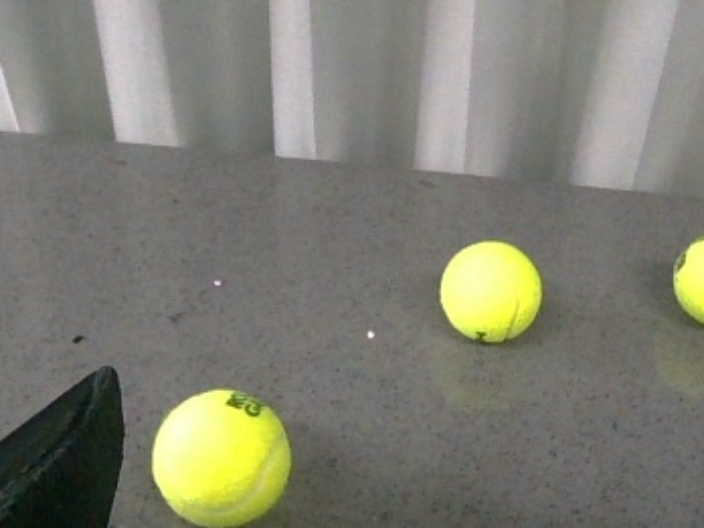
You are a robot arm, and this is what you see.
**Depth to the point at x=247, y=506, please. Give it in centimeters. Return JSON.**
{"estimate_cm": 39.3}

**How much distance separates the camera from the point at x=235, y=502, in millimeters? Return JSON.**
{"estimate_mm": 389}

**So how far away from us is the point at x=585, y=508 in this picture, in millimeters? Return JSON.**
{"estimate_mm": 431}

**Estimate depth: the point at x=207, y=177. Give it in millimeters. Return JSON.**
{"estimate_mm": 727}

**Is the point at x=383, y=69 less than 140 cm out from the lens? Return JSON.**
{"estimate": true}

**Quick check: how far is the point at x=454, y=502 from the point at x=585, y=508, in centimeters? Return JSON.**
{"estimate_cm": 7.1}

